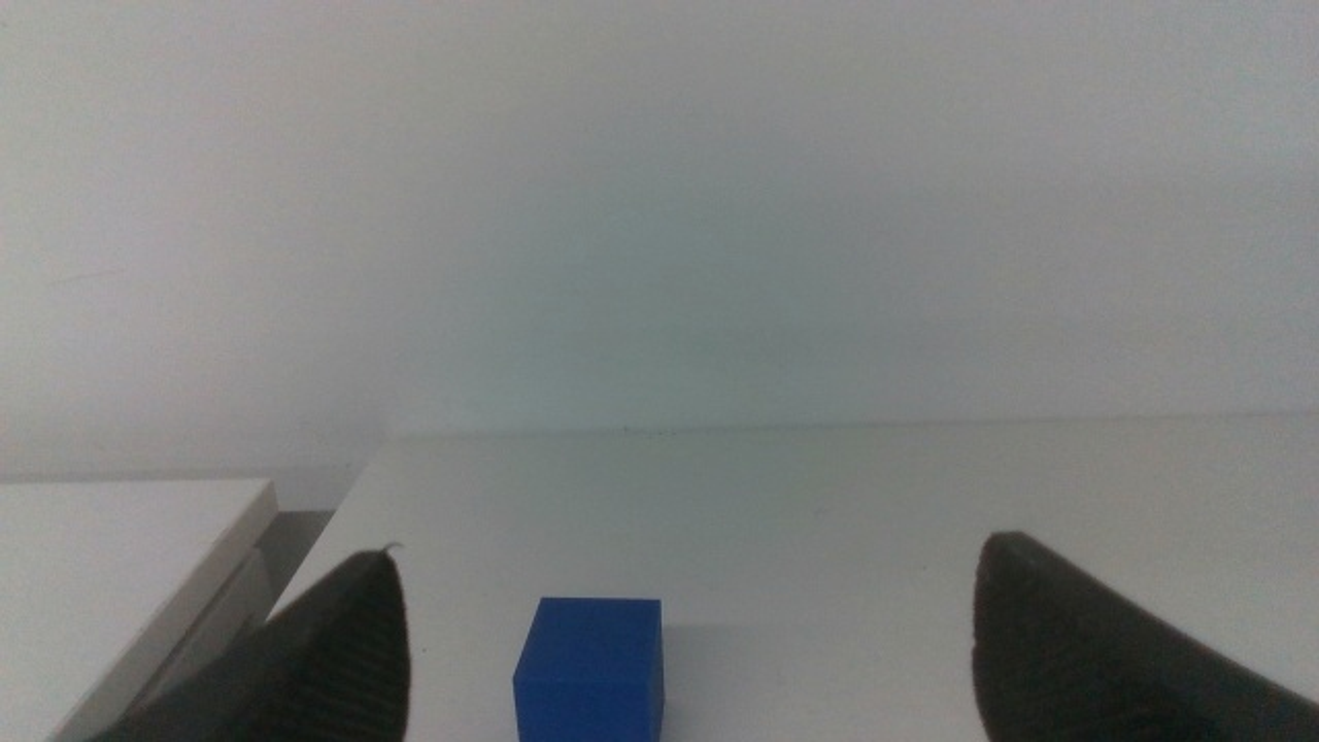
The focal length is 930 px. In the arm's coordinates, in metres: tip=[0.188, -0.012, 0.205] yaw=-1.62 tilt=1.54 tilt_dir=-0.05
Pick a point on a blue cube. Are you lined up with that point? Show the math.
Blue cube: pixel (588, 679)
Spot straight below the gripper: below the image
Offset right in the image ≈ -0.027 m
Offset up in the image ≈ 0.166 m
Image right, in the arm's axes = (cos(yaw), sin(yaw)) = (cos(-1.62), sin(-1.62)) = (-0.049, -0.999)
Image up, in the arm's axes = (-sin(yaw), cos(yaw)) = (0.999, -0.049)
Move = offset right × image right + offset up × image up = -0.027 × (-0.049, -0.999) + 0.166 × (0.999, -0.049) = (0.167, 0.019) m
Goal = tip + move = (0.188, -0.012) + (0.167, 0.019) = (0.355, 0.007) m
Length of the move = √(0.167² + 0.019²) = 0.168 m
Lined up (within 0.02 m)? 0.168 ≥ 0.02, so no
